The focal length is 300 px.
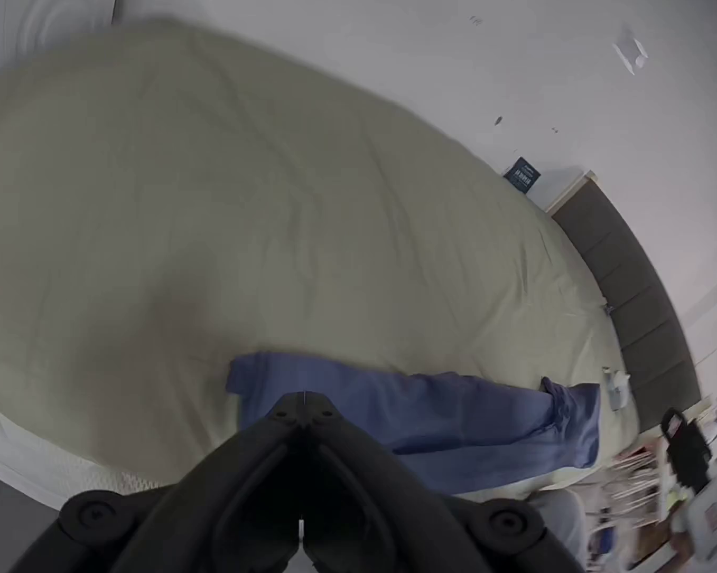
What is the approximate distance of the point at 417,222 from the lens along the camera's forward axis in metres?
0.482

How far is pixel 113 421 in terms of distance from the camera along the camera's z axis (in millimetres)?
140

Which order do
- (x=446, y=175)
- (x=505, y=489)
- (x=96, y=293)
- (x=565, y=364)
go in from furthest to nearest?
(x=446, y=175) > (x=565, y=364) > (x=505, y=489) > (x=96, y=293)

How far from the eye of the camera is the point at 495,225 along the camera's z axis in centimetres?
69.8

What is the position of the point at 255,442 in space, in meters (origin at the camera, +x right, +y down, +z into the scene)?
(-0.027, 0.045, 0.074)

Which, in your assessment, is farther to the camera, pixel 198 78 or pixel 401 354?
pixel 198 78

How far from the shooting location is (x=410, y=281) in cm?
38.5

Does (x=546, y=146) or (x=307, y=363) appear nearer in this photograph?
(x=307, y=363)

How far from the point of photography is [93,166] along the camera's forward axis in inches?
8.55

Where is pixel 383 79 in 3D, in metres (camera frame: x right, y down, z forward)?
(0.121, -0.760, 0.940)

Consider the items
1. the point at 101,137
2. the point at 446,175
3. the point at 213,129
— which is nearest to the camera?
the point at 101,137

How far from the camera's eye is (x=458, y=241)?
1.724 feet

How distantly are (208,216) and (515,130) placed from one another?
52.67 inches

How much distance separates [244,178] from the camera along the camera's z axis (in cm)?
32.7

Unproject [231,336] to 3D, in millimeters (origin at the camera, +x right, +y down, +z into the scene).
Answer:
(-101, 41, 223)

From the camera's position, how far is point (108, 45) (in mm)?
340

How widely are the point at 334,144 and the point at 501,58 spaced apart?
0.946m

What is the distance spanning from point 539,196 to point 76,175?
174.9 centimetres

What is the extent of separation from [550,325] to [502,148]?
92.7 cm

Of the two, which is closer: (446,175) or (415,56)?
(446,175)

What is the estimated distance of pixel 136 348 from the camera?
0.571 feet

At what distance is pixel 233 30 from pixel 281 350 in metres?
1.136

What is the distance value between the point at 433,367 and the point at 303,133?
16.13 inches
